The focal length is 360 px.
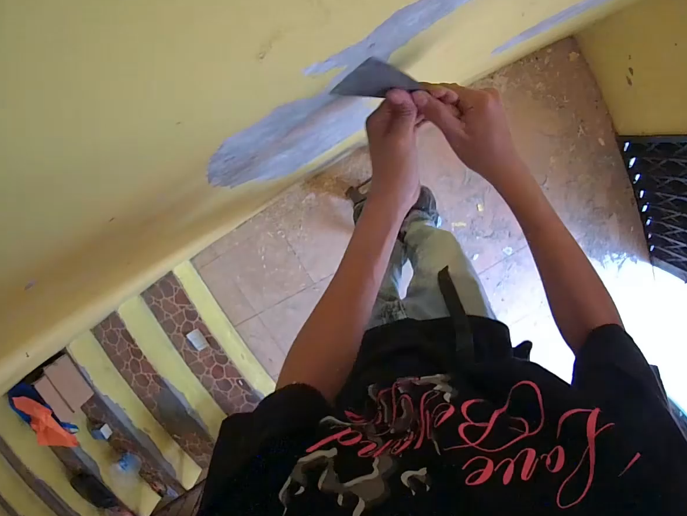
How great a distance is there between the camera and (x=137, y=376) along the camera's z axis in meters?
1.673

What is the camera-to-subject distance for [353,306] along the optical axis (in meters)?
0.362

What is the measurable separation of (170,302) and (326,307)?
5.614 ft

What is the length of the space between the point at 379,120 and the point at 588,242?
2.047 m

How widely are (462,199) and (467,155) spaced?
60.72 inches

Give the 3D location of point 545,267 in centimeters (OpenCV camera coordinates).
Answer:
(21.6, 1.3, 34.0)

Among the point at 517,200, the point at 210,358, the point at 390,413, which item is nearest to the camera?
the point at 517,200

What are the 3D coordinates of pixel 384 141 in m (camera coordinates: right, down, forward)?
(0.039, -0.111, 0.329)

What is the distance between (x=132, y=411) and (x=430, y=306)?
190.1 cm

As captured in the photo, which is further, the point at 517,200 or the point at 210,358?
the point at 210,358

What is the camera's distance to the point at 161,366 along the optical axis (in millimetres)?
1963

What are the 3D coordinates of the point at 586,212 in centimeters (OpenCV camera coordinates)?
(142.7, -24.7, 174.5)

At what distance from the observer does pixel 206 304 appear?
6.479 feet

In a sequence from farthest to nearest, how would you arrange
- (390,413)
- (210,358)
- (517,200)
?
(210,358), (390,413), (517,200)

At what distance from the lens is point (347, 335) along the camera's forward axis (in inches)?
14.48

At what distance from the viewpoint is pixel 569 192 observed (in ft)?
5.668

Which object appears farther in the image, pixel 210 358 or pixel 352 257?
pixel 210 358

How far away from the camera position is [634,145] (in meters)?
1.599

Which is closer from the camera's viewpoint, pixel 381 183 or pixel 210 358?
pixel 381 183

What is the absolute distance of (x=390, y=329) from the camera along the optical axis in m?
0.540

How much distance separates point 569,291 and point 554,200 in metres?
1.789

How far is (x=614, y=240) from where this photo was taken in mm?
1763

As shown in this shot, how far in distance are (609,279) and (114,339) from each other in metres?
2.932
